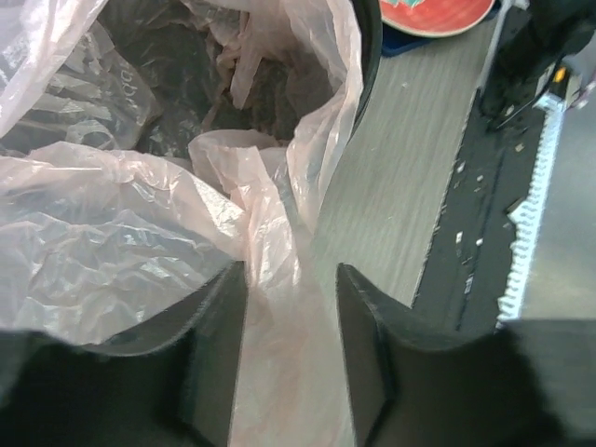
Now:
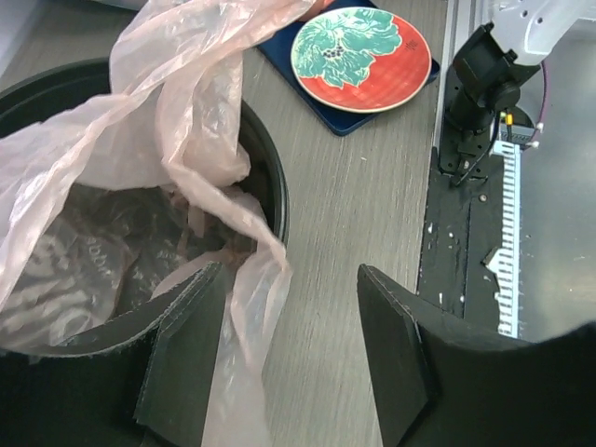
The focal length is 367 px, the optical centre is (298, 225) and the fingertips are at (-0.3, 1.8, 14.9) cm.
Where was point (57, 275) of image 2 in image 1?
[86, 75]
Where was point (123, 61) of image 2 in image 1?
out of view
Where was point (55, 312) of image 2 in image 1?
[76, 114]
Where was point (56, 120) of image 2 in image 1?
out of view
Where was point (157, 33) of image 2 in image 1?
out of view
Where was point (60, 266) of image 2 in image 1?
[92, 68]
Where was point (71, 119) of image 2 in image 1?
out of view
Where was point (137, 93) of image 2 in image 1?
out of view
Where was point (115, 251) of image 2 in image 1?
[145, 90]
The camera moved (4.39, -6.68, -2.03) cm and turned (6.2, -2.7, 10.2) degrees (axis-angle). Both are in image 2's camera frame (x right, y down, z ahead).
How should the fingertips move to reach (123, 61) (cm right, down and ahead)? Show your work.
Same point in image 1: out of view, so can't triangulate
Depth by eye ~ 19.0 cm
Right of the camera ~ -9.2 cm
Down from the camera ~ -8.6 cm
From the fingertips = (right, down, depth) - fingertips = (-9.2, -8.6, 19.0) - (-0.3, 1.8, 14.9) = (-8.9, -10.4, 4.1) cm
Between the fingers? no
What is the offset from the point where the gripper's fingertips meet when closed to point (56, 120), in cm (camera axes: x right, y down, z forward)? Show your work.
Same point in image 1: out of view, so can't triangulate
Depth by eye ~ 19.4 cm
Right of the camera ~ -13.0 cm
Down from the camera ~ -5.6 cm
From the fingertips = (right, down, depth) - fingertips = (-13.0, -5.6, 19.4) - (-0.3, 1.8, 14.9) = (-12.7, -7.4, 4.5) cm
Between the fingers? no
